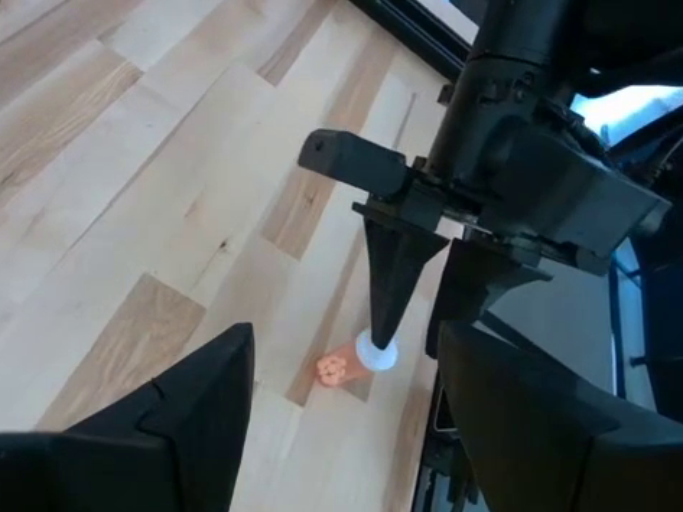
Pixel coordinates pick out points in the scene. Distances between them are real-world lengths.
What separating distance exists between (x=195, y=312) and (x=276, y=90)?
236 millimetres

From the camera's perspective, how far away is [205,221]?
1.079ft

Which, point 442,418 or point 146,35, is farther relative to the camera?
point 146,35

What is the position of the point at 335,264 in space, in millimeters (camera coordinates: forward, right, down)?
(377, -5, 7)

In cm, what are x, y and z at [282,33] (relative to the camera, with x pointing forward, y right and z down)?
(47.2, -6.1, -22.5)

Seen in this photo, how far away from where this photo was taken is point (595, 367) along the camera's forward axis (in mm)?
1998

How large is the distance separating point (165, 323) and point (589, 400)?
0.845 feet

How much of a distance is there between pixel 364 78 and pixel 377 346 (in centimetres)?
35.2

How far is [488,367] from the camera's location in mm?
84

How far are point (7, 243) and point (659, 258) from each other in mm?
2736

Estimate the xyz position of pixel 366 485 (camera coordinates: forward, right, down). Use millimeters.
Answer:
(308, 16, 152)

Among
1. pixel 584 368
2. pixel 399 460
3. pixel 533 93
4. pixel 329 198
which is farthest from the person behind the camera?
pixel 584 368

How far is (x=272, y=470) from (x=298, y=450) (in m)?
0.02

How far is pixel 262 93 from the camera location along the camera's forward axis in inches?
16.45

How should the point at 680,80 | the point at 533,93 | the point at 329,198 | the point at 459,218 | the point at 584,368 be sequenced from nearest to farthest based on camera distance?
the point at 680,80 → the point at 533,93 → the point at 459,218 → the point at 329,198 → the point at 584,368

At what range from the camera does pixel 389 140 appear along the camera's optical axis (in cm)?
49.0

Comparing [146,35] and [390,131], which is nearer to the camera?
[146,35]

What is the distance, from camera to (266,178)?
1.238 feet

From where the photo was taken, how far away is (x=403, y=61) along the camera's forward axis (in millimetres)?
573

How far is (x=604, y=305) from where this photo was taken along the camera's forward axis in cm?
226.0

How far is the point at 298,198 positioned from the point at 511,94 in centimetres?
20.1

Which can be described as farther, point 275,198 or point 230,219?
point 275,198

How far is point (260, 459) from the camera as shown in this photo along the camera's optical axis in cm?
27.8
